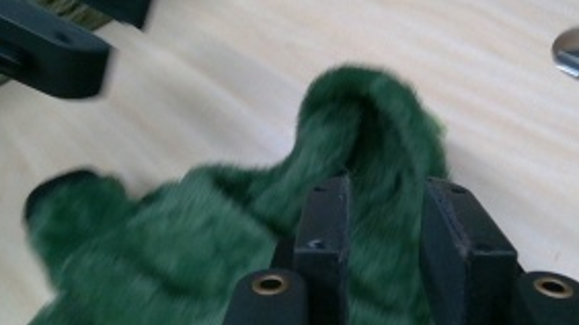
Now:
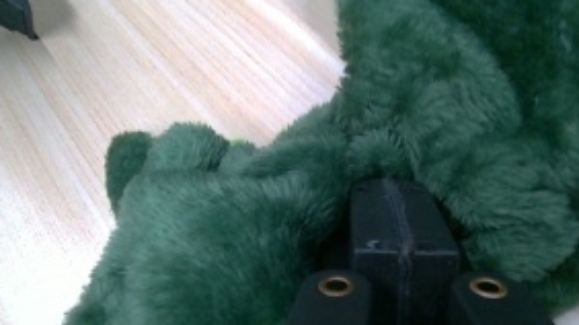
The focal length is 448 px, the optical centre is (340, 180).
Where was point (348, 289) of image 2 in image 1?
on the gripper
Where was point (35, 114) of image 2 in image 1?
out of view
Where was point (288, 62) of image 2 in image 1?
out of view
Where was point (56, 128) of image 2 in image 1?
out of view
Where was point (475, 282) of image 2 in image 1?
on the gripper
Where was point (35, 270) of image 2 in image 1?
out of view
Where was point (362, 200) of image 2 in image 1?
on the gripper
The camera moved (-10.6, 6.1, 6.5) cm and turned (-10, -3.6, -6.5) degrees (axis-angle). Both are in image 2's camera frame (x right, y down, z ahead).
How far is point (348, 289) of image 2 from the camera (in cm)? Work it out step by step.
Match in image 1: it moves with the camera, so can't triangulate
Depth ≈ 6.6 cm
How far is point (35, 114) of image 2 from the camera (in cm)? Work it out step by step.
Match in image 1: out of view, so can't triangulate
Depth ≈ 15.6 cm
